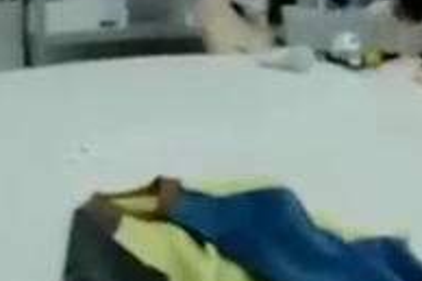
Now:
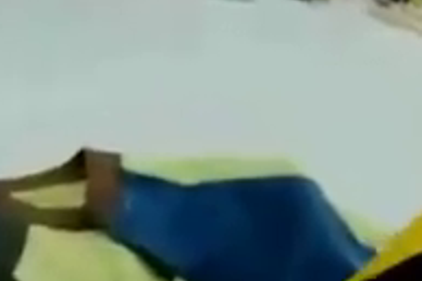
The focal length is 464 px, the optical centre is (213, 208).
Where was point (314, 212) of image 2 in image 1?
[289, 209]
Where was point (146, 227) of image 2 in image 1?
[193, 218]
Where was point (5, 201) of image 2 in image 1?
[108, 204]
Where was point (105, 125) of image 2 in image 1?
[175, 166]
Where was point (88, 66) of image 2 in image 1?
[165, 127]
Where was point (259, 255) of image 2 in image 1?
[255, 230]
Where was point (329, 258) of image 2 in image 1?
[295, 230]
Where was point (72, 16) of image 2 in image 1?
[154, 87]
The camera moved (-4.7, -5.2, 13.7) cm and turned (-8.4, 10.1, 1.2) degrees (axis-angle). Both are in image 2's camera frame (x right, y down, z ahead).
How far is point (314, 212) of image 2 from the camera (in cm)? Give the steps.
In image 1: (289, 209)
Lens distortion: small
With the camera's turn undone = (289, 209) rotated by (8.4, -10.1, -1.2) degrees = (206, 140)
Shift in x = 206 - 314 = -108 px
Pixels from centre = 206 - 213 = -7 px
Depth = (focal length · move right - pixels from centre · move ahead) / shift = (464 · (-4.7) - (-7) · 13.7) / (-108) = (-2180.8 - (-95.9)) / (-108) = -2084.9 / (-108) = 19.3 cm
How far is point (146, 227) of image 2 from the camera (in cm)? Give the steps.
In image 1: (193, 218)
Lens distortion: small
With the camera's turn undone = (193, 218) rotated by (8.4, -10.1, -1.2) degrees = (108, 150)
Shift in y = 150 - 227 = -77 px
Pixels from centre = 150 - 208 = -58 px
Depth = (focal length · move down - pixels from centre · move ahead) / shift = (464 · (-5.2) - (-58) · 13.7) / (-77) = (-2412.8 - (-794.6)) / (-77) = -1618.2 / (-77) = 21.0 cm
